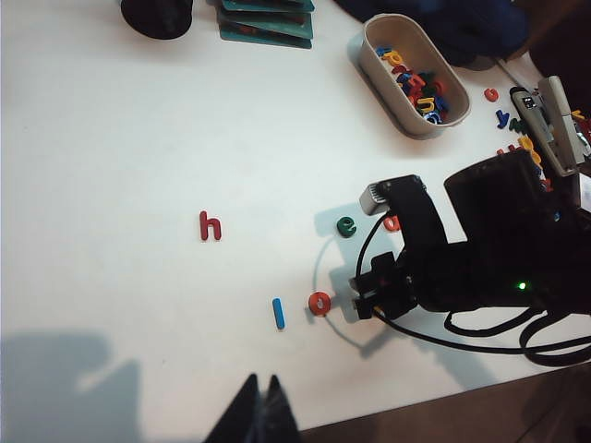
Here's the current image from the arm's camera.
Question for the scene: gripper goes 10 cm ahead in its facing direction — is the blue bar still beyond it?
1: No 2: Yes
2: Yes
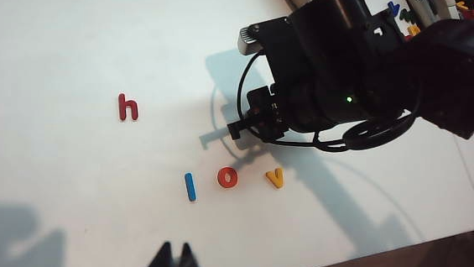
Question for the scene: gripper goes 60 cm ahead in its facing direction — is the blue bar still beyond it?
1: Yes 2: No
2: No
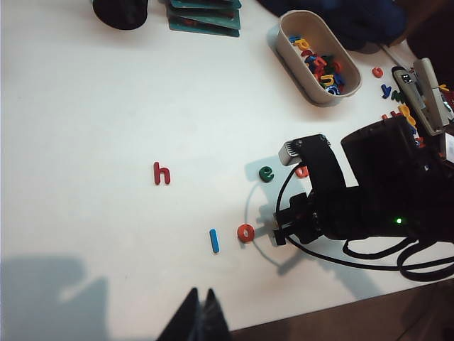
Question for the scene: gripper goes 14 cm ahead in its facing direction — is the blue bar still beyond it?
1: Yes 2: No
1: Yes
